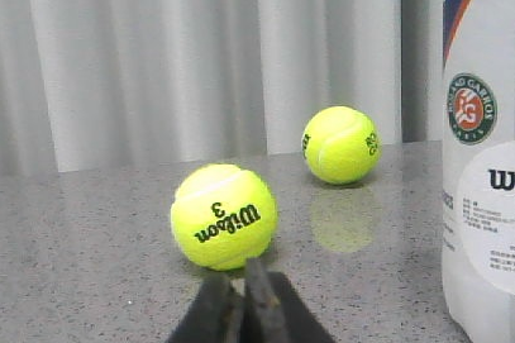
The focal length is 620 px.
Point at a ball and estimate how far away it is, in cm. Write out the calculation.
Position in the image: (224, 206)
Opposite edges: (170, 217), (276, 217)
Apparent size = 276 - 170 = 106 px
True size ≈ 6.6 cm
Depth = focal length * true size / apparent size = 620 * 6.6 / 106 = 38.6 cm
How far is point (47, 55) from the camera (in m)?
0.637
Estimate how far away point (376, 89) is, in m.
0.663
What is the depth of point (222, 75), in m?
0.668
